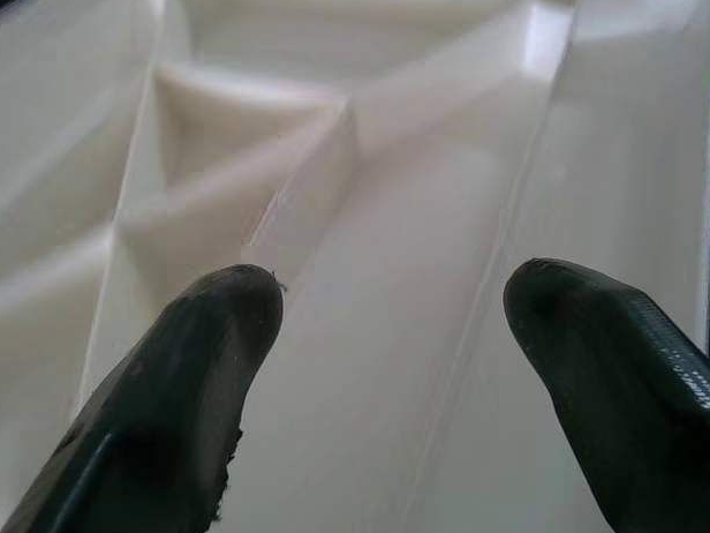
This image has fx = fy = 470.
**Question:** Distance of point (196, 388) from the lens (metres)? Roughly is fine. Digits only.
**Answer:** 0.06

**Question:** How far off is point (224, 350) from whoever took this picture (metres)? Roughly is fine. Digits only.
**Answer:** 0.07

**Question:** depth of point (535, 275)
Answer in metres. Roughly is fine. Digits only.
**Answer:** 0.09

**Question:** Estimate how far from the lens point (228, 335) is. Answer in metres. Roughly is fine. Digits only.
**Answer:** 0.07

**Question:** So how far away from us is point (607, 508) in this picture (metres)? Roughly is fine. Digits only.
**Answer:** 0.07

